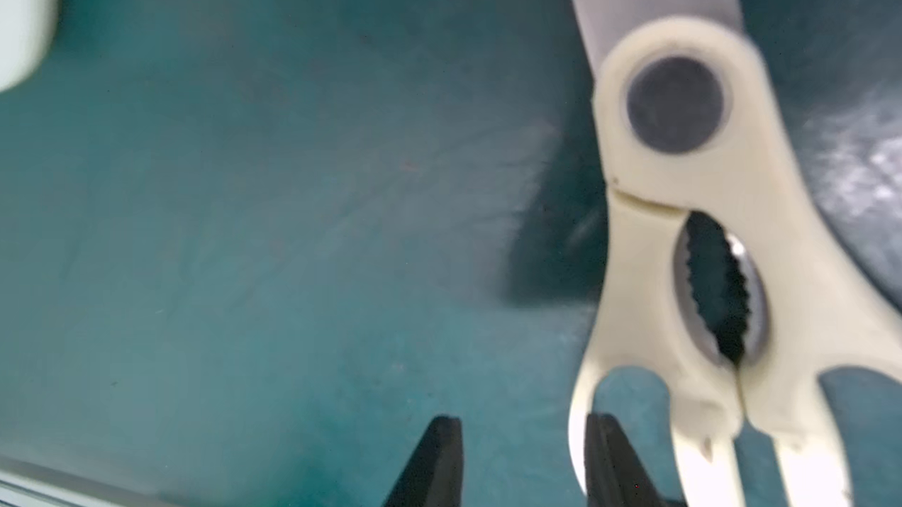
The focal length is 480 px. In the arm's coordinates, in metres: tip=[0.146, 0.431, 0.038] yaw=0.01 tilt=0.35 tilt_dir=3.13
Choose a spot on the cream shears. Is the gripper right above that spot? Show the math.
Cream shears: pixel (685, 165)
Spot straight below the gripper: (536, 357)
Error right in the picture ~ 0.026 m
Error up in the picture ~ 0.056 m
Picture right, in the arm's axes = (cos(yaw), sin(yaw)) = (cos(0.01), sin(0.01)) = (1.000, 0.010)
Picture up, in the arm's axes = (-sin(yaw), cos(yaw)) = (-0.010, 1.000)
Move = error right * picture right + error up * picture up = 0.026 * (1.000, 0.010) + 0.056 * (-0.010, 1.000) = (0.025, 0.056) m
New position = tip + move = (0.146, 0.431) + (0.025, 0.056) = (0.171, 0.487) m
Distance to move = sqrt(0.025**2 + 0.056**2) = 0.061 m
Lined up (within 0.02 m)? 0.061 >= 0.02, so no
